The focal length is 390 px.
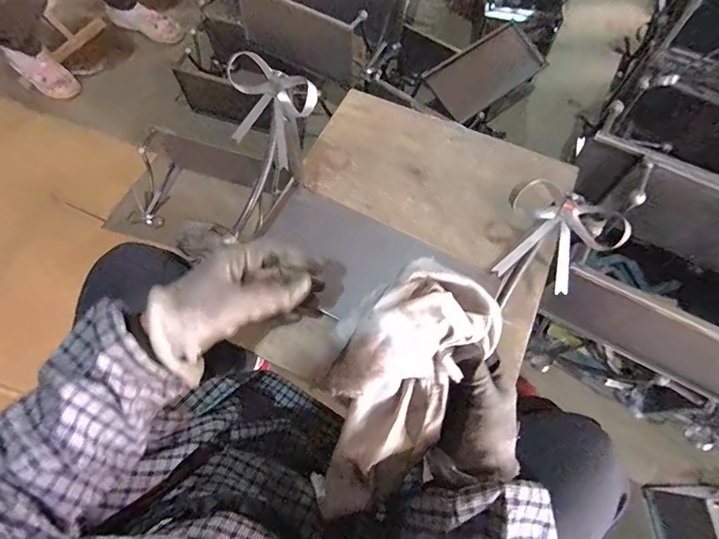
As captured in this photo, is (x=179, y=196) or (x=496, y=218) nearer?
(x=496, y=218)

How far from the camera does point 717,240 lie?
1.953 feet

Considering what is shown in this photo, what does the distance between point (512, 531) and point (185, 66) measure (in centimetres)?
125.1

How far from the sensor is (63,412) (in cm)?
27.8

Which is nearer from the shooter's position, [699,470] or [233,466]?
[233,466]

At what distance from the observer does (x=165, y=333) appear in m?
0.29

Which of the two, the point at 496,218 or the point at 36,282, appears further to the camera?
the point at 36,282

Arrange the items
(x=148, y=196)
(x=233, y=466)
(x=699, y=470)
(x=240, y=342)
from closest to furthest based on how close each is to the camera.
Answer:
(x=233, y=466), (x=240, y=342), (x=699, y=470), (x=148, y=196)

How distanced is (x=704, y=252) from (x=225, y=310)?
736 mm

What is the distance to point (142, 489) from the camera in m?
0.35

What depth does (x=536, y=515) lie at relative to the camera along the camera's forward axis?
0.30 metres

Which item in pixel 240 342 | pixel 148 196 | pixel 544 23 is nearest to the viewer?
pixel 240 342

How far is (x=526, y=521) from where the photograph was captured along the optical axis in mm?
298

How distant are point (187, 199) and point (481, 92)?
0.81 m

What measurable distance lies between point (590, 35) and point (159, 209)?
135.9 cm

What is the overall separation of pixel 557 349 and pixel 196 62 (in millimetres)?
1136

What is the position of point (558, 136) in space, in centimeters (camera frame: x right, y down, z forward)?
(56.5, -37.7, 110.4)

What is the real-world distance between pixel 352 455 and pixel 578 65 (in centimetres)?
132.8

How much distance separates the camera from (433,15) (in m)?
1.29

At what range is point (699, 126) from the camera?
753 millimetres

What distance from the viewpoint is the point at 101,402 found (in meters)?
0.30

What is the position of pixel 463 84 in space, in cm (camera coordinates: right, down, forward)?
(25.7, -45.7, 95.8)

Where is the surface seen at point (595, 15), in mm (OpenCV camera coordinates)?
(729, -783, 1200)
